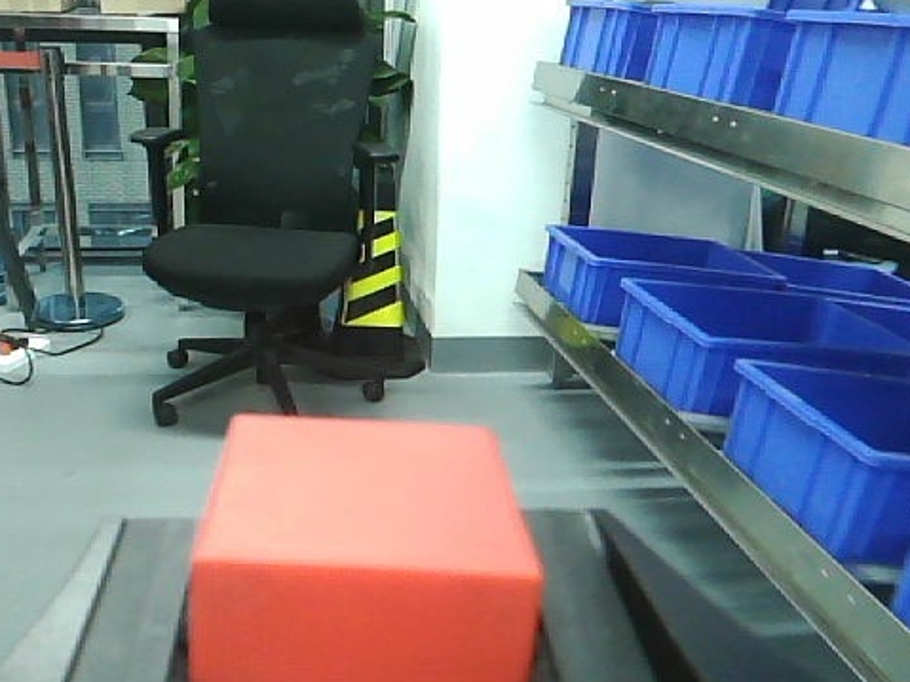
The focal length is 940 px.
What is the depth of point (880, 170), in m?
1.114
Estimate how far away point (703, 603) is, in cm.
8.8
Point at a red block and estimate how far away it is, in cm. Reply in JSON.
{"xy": [367, 593], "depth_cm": 8.5}
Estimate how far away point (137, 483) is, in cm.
212.0
